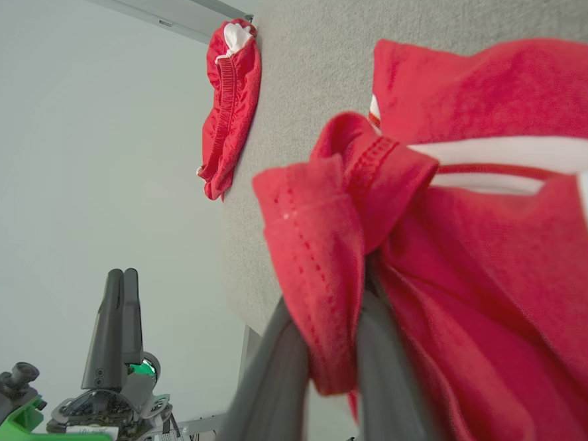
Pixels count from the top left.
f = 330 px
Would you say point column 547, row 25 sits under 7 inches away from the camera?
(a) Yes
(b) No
(a) Yes
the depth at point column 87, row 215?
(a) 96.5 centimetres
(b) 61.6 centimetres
(a) 96.5 centimetres
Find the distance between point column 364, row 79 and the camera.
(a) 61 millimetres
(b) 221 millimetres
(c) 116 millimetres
(b) 221 millimetres
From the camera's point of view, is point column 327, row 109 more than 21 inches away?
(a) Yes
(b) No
(b) No
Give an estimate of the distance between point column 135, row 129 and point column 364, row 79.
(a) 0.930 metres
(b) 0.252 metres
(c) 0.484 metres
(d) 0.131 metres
(a) 0.930 metres
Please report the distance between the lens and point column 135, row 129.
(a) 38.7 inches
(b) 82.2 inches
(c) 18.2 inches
(a) 38.7 inches
